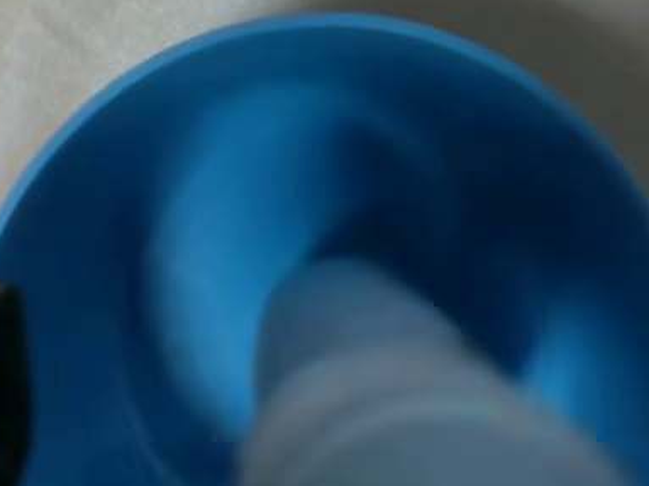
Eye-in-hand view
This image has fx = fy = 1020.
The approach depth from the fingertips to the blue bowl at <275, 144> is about 80 millimetres.
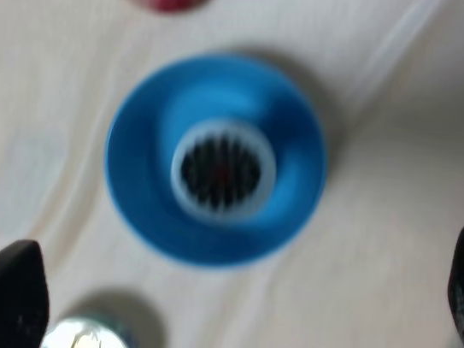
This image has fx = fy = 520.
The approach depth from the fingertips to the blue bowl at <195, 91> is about 187 millimetres.
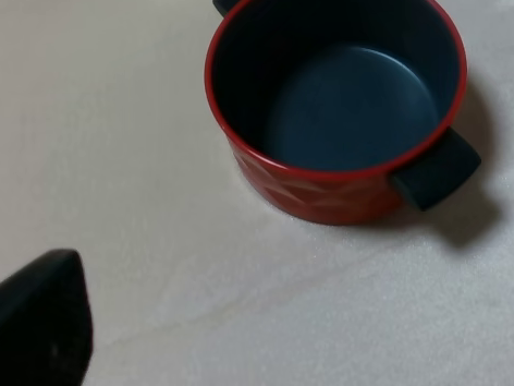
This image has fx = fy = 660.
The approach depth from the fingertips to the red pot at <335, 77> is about 314 millimetres.
